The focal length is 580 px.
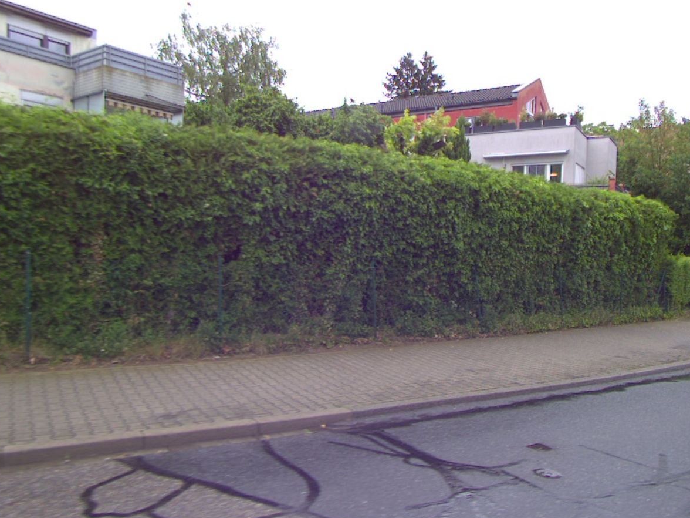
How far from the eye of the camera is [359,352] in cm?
858

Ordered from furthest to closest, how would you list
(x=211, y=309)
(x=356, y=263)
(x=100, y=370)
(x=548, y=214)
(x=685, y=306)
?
(x=685, y=306)
(x=548, y=214)
(x=356, y=263)
(x=211, y=309)
(x=100, y=370)

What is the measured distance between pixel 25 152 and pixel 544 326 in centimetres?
1004

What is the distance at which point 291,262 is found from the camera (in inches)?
353

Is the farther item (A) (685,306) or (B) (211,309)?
(A) (685,306)

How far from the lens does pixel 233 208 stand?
26.7ft

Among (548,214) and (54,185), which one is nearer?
(54,185)

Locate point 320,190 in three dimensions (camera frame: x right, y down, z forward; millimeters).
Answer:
(-379, -1000, 8812)

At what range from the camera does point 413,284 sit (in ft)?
34.7

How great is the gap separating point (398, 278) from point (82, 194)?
17.6 ft

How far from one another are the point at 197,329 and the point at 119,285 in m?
1.16

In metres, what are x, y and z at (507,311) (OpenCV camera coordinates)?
(3.35, 1.05, 11.91)

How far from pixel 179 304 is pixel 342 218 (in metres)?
2.82

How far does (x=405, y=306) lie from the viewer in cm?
1041

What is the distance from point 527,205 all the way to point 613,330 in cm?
328

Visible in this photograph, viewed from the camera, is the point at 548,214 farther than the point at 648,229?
No

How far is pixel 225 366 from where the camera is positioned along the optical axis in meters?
7.28

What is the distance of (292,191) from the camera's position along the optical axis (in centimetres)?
865

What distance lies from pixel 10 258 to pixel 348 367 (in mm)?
4357

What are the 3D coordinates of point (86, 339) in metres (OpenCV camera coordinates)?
(-3.19, 0.95, 7.09)

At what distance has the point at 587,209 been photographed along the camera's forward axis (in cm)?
1336

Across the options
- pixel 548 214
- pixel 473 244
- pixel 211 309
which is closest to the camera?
pixel 211 309

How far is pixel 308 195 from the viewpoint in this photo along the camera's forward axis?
8797 mm
